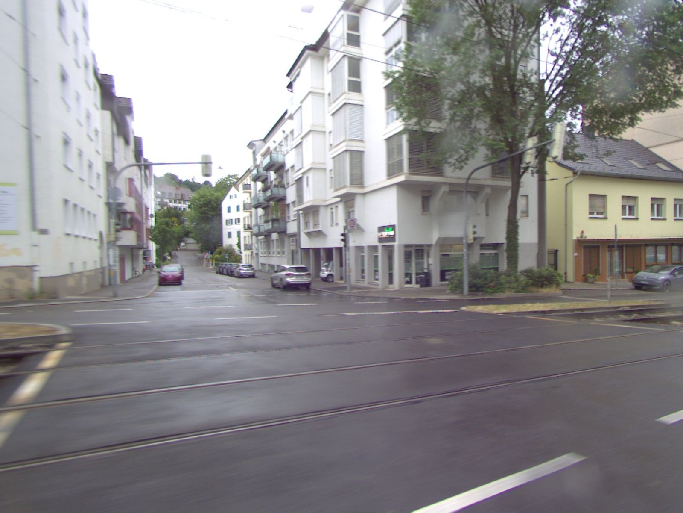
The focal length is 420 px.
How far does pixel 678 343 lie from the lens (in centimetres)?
716

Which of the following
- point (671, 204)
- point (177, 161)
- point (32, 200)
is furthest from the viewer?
point (671, 204)

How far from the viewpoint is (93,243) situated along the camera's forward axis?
2558 centimetres

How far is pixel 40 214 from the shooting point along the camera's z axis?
16548mm

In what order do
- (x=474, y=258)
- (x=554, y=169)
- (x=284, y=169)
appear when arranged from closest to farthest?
(x=474, y=258) < (x=554, y=169) < (x=284, y=169)

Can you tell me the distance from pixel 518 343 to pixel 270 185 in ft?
126

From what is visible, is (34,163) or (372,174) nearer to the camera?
(34,163)

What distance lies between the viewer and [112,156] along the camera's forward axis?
32291mm

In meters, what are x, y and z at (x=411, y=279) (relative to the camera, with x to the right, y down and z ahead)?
(4.07, 1.29, 24.02)

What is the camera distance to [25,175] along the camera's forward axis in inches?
645

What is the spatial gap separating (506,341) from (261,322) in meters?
5.09

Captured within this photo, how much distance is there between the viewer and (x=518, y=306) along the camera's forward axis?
495 inches

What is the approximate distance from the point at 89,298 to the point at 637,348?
17287mm

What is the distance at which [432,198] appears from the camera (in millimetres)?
22614

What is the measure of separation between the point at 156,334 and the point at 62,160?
15.9 metres

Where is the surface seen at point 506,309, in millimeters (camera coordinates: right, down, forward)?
(4827, 1485, 12020)

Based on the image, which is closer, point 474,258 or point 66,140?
point 66,140

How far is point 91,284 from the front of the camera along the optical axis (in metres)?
24.6

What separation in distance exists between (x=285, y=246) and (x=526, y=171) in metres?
25.7

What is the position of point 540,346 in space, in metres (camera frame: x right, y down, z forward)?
(3.48, 1.51, 7.13)

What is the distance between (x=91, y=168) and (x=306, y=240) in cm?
1662

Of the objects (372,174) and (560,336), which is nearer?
(560,336)

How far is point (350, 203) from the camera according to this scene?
73.8 ft
